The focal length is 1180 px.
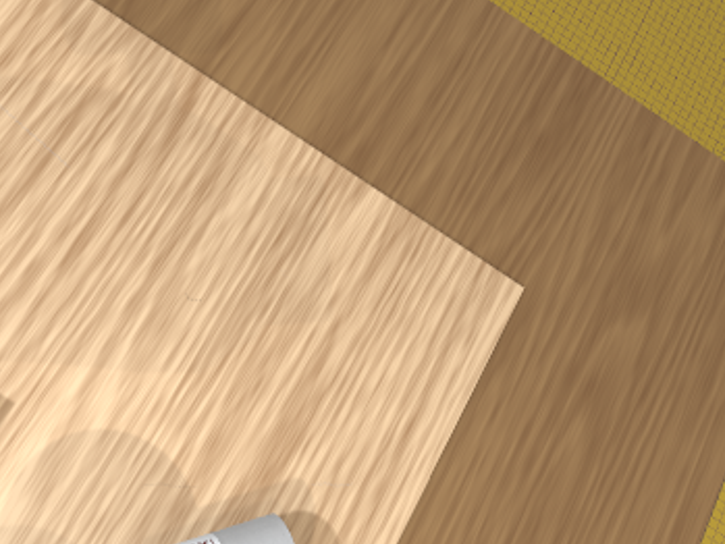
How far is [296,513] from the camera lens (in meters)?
0.53

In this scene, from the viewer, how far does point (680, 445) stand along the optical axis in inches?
24.69

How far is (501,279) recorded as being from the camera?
620mm

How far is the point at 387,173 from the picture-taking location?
2.039ft

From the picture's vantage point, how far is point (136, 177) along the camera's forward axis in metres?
0.56

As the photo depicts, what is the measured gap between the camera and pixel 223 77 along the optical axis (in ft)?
1.99

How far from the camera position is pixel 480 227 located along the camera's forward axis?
63.1 cm

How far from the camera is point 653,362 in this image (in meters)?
0.64

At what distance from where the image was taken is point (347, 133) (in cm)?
62.1
